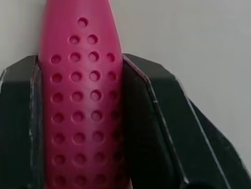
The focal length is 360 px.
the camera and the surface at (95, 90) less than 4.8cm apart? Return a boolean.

false

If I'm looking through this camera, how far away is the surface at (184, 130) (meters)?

approx. 0.067m

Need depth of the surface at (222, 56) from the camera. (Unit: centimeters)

approx. 10.7cm

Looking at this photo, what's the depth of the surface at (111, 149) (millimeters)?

approx. 83mm

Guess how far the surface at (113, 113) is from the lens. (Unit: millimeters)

approx. 84mm

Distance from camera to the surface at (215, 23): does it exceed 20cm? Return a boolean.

false

